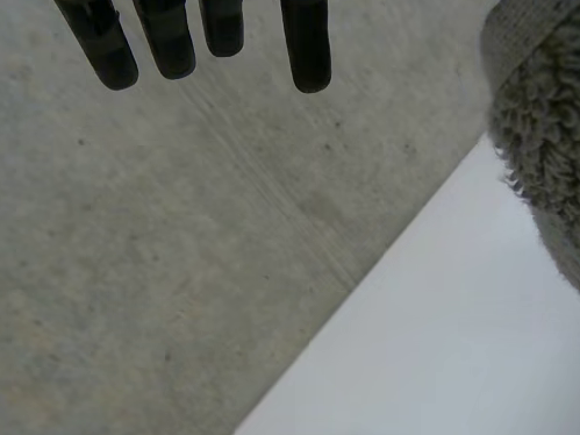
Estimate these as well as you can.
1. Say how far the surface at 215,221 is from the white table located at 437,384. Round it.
Roughly 29 cm.
